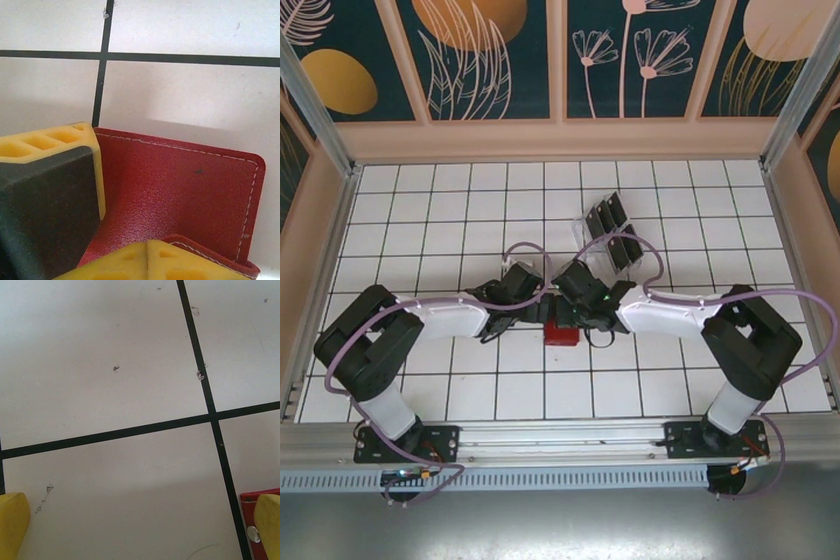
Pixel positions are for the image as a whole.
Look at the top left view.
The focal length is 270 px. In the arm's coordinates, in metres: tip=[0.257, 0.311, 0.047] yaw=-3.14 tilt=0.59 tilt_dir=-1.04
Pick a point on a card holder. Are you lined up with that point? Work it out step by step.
Card holder: pixel (186, 184)
Where the gripper would land: (165, 238)
Error right in the picture ≈ 0.010 m
Error up in the picture ≈ 0.023 m
Picture right, in the arm's axes = (cos(yaw), sin(yaw)) = (cos(-3.14), sin(-3.14)) = (-1.000, -0.002)
Picture up, in the arm's axes = (-sin(yaw), cos(yaw)) = (0.002, -1.000)
Move = error right × picture right + error up × picture up = 0.010 × (-1.000, -0.002) + 0.023 × (0.002, -1.000) = (-0.010, -0.023) m
Target = tip + move = (0.257, 0.311) + (-0.010, -0.023) = (0.247, 0.288) m
Length of the move = √((-0.010)² + (-0.023)²) = 0.025 m
Lined up (within 0.02 m)? 0.025 ≥ 0.02, so no
